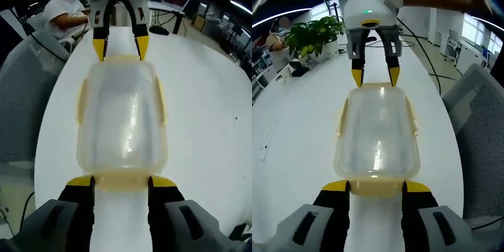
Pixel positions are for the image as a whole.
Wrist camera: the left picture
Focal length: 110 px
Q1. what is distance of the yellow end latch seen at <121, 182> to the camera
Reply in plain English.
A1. In this image, the depth of the yellow end latch seen at <121, 182> is roughly 113 millimetres.

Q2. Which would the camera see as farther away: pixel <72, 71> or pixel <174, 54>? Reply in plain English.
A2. Between pixel <72, 71> and pixel <174, 54>, the object deeper in the scene is pixel <174, 54>.

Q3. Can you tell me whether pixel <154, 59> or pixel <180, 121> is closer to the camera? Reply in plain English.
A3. Between pixel <154, 59> and pixel <180, 121>, the one that comes first in depth is pixel <180, 121>.

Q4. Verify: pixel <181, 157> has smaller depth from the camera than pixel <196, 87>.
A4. Yes.

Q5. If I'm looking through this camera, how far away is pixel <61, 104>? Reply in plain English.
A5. The picture puts pixel <61, 104> at a depth of 231 millimetres.

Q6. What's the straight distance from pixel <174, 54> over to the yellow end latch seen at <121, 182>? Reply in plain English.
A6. Pixel <174, 54> and the yellow end latch seen at <121, 182> are 418 millimetres apart.

